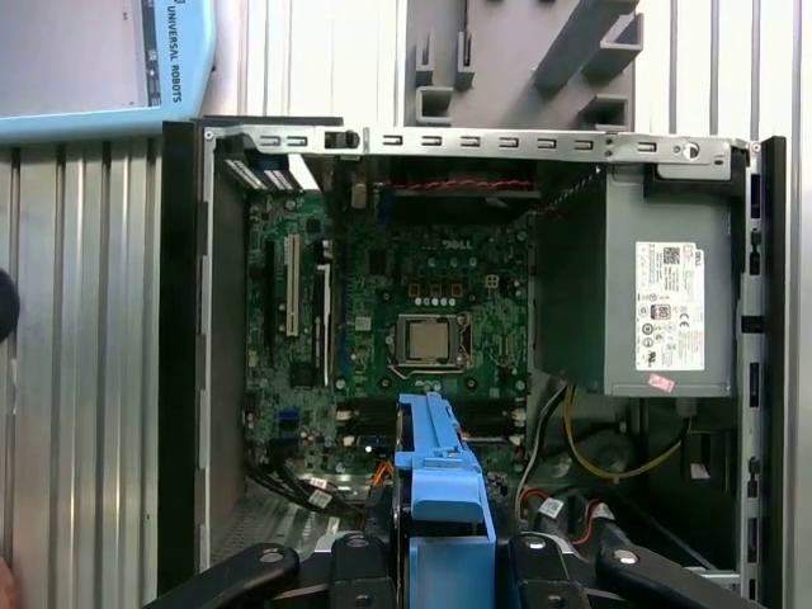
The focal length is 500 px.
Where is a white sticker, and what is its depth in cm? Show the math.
Position in the image: (669, 269)
Edge pixels: (669, 242), (669, 369)
Span in the image = 369 - 242 = 127 px
Real span ≈ 7.7 cm
Depth = focal length * real span / span in the image = 500 * 7.7 / 127 = 30.3 cm
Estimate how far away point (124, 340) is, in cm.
44.6
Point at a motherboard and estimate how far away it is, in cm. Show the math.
Position in the image: (373, 307)
Edge pixels: (248, 328), (527, 333)
Span in the image = sqrt((527 - 248)^2 + (333 - 328)^2) = 279 px
Real span ≈ 24.2 cm
Depth = focal length * real span / span in the image = 500 * 24.2 / 279 = 43.4 cm
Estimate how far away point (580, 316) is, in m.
0.343
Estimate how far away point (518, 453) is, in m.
0.434
